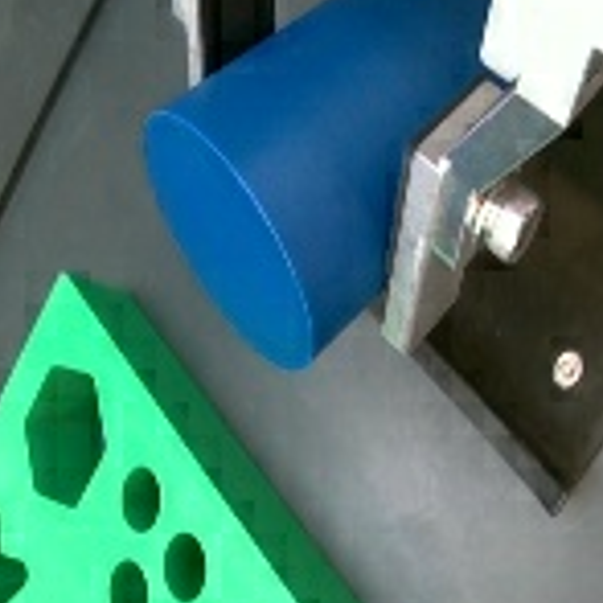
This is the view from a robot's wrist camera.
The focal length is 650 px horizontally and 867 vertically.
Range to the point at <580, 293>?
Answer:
It's roughly 10.1 in from the lens.
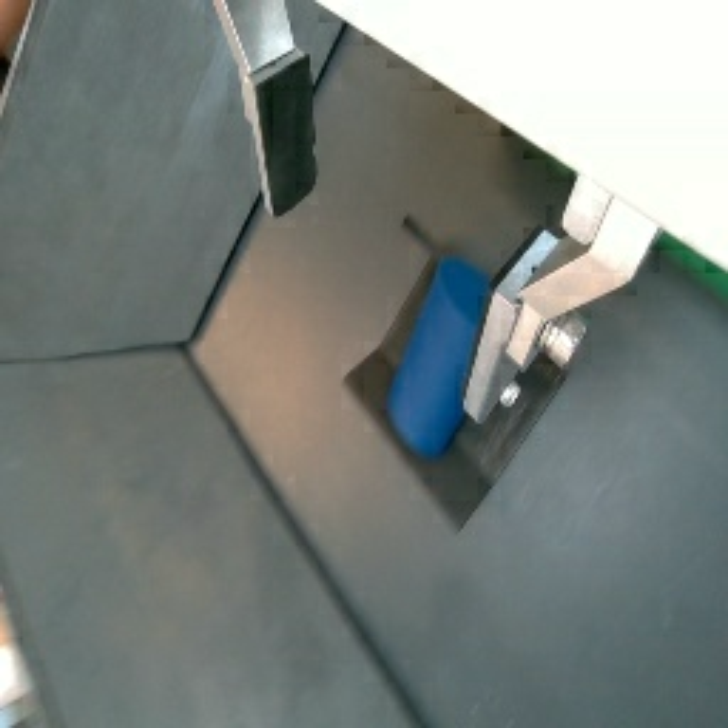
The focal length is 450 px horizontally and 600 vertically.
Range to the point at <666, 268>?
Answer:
It's roughly 11.1 in from the lens.
